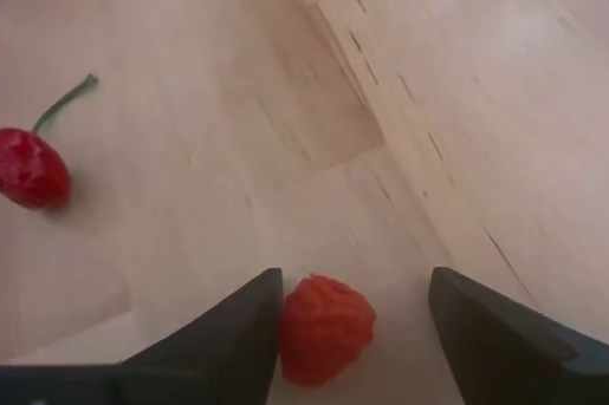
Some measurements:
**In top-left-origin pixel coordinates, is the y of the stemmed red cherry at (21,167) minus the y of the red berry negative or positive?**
Negative.

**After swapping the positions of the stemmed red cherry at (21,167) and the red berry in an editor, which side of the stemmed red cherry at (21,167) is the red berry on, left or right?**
Left.

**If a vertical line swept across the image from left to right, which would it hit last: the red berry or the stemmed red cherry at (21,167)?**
The red berry.

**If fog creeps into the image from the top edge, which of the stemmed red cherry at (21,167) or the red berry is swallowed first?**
The stemmed red cherry.

